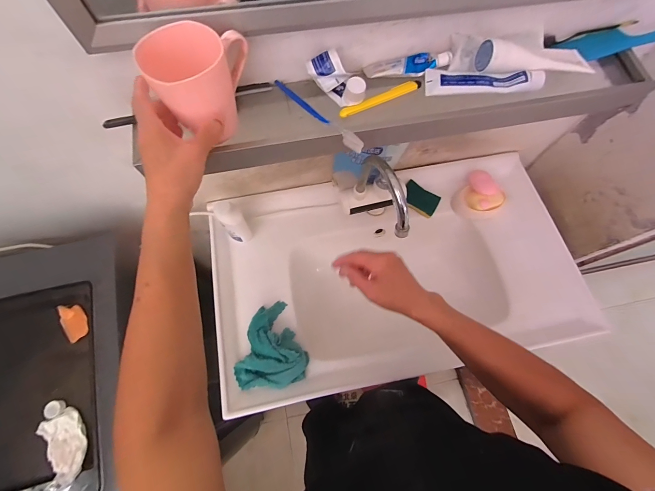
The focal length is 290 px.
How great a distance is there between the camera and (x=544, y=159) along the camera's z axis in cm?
76.9

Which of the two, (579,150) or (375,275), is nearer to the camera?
(375,275)

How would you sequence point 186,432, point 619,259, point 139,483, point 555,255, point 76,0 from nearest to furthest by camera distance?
point 139,483, point 186,432, point 76,0, point 555,255, point 619,259

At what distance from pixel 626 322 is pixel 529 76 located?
1.49 metres

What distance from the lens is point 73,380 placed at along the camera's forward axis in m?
0.52

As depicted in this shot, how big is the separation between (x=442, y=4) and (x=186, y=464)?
0.59m

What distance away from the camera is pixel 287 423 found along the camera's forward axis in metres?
1.24

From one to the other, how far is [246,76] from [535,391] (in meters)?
0.55

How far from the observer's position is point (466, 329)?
379mm

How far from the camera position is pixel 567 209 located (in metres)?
0.74

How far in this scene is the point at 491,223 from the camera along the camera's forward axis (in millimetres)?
709

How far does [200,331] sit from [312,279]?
0.41 metres

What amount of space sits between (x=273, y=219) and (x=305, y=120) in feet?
0.95

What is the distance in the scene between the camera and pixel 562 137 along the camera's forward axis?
2.395ft

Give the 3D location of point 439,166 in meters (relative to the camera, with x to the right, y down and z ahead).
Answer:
(0.288, -0.201, 0.747)

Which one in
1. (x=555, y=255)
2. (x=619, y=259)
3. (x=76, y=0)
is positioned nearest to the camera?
(x=76, y=0)

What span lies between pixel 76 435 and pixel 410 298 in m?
0.58

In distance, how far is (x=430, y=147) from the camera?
695 mm

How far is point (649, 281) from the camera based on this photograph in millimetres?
1394

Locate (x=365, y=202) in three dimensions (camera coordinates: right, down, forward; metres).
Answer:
(0.083, -0.094, 0.641)

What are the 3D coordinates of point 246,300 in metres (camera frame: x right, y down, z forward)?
(-0.182, 0.125, 0.653)

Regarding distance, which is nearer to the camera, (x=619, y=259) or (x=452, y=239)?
(x=452, y=239)

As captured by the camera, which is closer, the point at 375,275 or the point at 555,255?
the point at 375,275
